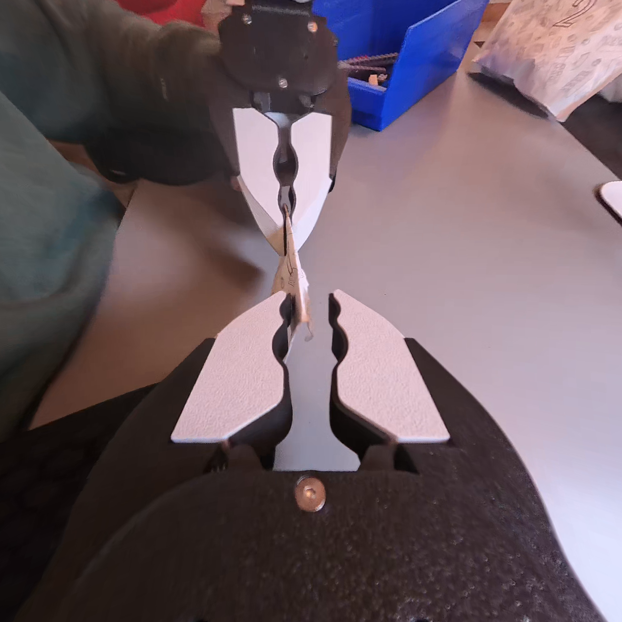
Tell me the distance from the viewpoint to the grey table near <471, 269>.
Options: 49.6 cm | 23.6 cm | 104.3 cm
23.6 cm

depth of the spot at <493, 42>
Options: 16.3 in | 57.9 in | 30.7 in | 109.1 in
16.3 in

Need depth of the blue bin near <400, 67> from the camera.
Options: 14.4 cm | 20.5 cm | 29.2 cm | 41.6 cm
29.2 cm

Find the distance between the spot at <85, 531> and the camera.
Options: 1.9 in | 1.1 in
1.9 in

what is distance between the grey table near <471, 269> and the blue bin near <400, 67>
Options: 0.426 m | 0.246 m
0.246 m

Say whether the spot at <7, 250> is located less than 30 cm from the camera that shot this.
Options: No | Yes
Yes

